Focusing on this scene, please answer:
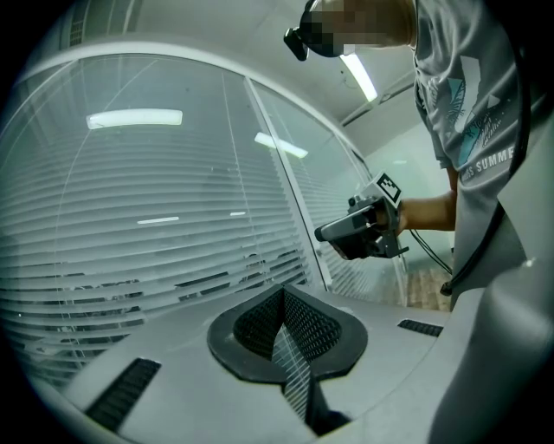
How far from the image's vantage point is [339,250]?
0.25 m

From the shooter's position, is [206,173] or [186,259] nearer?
[186,259]

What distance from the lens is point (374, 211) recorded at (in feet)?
0.71

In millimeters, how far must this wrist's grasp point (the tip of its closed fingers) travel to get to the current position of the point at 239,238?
277

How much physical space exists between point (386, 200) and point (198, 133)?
62.4 centimetres

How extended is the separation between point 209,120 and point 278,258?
64.5 cm

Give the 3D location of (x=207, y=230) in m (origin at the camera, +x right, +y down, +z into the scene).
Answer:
(-0.189, 0.021, 0.314)

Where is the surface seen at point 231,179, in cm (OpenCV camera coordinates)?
(-16.4, -14.6, 41.7)

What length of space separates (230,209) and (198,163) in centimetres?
19.0

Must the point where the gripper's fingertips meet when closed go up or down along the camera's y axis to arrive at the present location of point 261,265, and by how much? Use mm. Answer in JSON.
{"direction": "down", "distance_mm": 74}

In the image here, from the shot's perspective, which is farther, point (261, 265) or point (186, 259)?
point (261, 265)

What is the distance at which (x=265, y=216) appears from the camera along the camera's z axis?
44.1 cm

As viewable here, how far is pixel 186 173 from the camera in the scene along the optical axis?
0.33 m

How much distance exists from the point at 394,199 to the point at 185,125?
0.70m

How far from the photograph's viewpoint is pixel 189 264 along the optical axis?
26.0cm

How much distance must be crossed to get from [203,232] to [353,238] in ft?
1.15

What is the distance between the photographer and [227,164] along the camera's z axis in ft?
1.41

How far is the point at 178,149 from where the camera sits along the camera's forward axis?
1.088 ft

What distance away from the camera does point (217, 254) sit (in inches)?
12.12

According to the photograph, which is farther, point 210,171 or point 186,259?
point 210,171

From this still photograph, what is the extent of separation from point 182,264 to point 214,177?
27.4 centimetres

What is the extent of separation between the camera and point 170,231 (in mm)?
259

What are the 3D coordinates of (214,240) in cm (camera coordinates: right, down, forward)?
(-17.0, 4.8, 31.5)

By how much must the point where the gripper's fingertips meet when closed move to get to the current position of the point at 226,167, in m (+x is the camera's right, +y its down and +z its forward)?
(-0.196, -0.245, 0.312)
